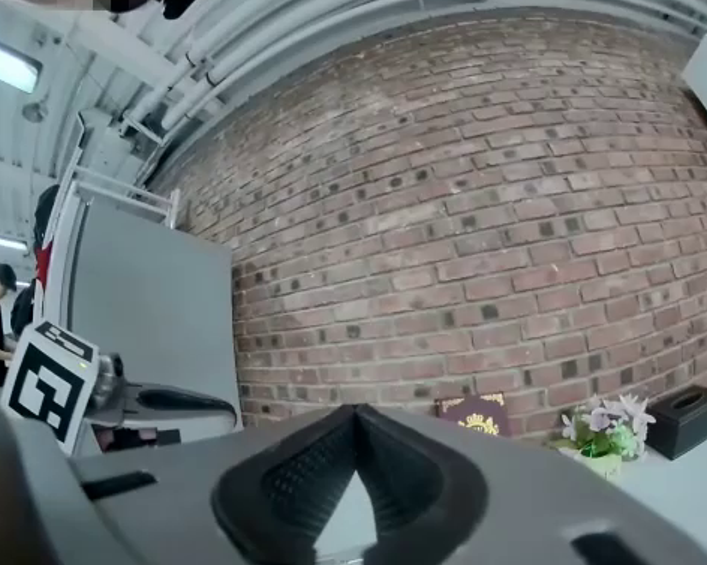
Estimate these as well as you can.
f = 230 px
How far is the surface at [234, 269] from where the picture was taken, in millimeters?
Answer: Maybe 871 mm.
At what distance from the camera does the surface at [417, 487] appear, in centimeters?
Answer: I'd say 5.8 cm.
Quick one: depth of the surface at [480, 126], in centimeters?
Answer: I'd estimate 57.1 cm.
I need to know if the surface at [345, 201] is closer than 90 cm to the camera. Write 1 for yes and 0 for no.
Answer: 1
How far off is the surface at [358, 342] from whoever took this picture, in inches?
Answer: The surface at [358, 342] sits about 24.4 in away.
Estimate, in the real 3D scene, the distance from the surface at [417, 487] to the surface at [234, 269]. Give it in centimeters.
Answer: Roughly 96.9 cm in a straight line.
